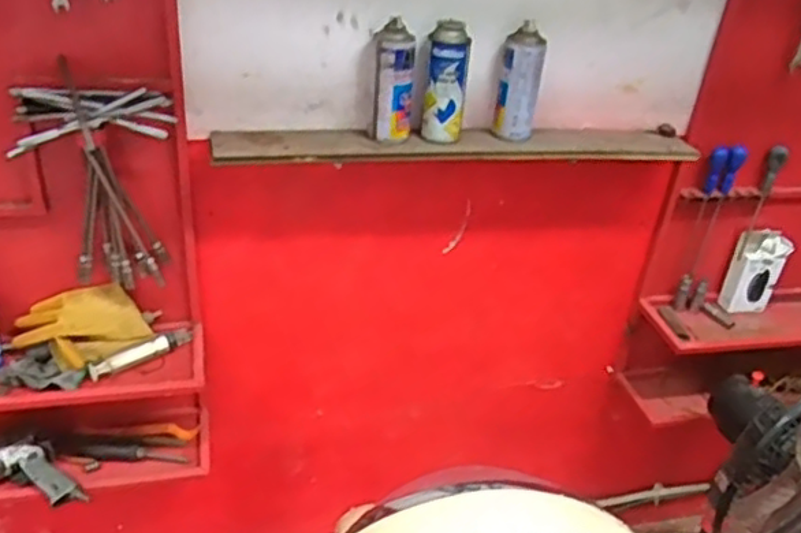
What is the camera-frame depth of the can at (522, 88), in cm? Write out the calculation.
Edges: (529, 19), (507, 140)
Physical size across the line of sight: about 19.3 cm
Size in pixels = sqrt((529 - 507)^2 + (140 - 19)^2) = 123 px
Focal length: about 790 px
Distance = focal length * physical size / size in pixels = 790 * 19.3 / 123 = 124.0 cm
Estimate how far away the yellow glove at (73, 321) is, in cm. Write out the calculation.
Edges: (13, 348), (130, 297)
Physical size across the line of sight: about 20.4 cm
Size in pixels = sqrt((130 - 13)^2 + (348 - 297)^2) = 128 px
Distance = focal length * physical size / size in pixels = 790 * 20.4 / 128 = 125.9 cm
